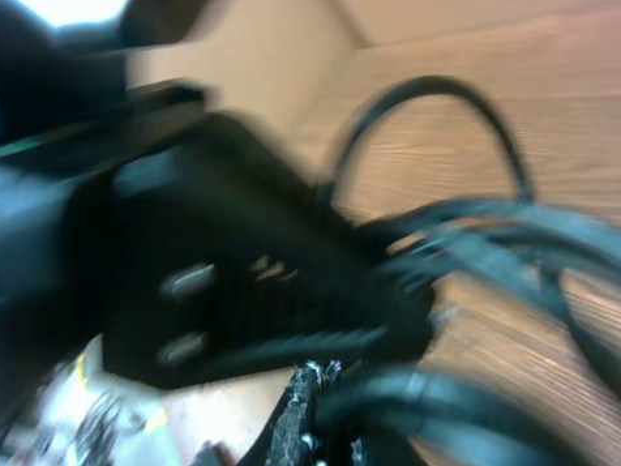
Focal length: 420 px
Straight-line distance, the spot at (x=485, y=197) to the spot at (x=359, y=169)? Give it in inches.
10.1

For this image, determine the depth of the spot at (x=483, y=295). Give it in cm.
40.7

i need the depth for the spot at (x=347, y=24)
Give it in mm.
948

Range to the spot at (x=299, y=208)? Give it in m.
0.108

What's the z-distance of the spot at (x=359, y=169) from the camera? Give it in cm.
68.9

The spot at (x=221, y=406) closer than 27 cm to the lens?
no

